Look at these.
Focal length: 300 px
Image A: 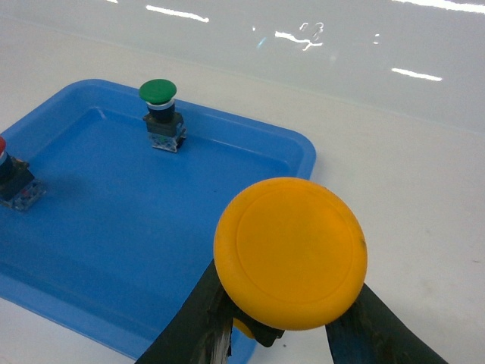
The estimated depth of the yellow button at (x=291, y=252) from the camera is 0.071m.
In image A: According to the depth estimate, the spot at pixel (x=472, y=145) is 0.397m from the camera.
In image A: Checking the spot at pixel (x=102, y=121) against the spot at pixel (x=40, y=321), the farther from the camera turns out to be the spot at pixel (x=102, y=121).
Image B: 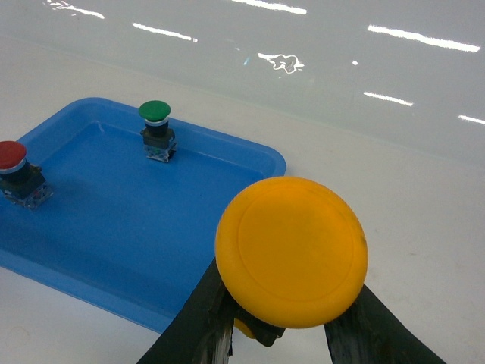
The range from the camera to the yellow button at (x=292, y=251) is 0.071m.
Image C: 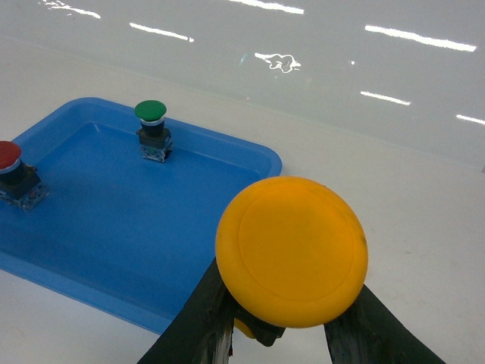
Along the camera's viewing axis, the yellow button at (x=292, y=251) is 0.071m out.
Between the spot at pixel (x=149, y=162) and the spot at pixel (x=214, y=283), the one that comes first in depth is the spot at pixel (x=214, y=283).
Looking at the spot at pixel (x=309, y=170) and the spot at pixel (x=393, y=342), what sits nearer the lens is the spot at pixel (x=393, y=342).
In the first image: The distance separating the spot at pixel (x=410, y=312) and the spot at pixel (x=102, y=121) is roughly 0.402m.
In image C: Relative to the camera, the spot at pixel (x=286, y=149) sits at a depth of 0.466m.
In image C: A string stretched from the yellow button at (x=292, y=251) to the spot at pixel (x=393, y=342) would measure 0.028m.
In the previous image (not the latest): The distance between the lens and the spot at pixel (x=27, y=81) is 0.526m.
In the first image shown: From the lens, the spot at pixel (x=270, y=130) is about 0.345m away.
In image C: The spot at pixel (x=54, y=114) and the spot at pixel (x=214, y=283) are 0.450m apart.
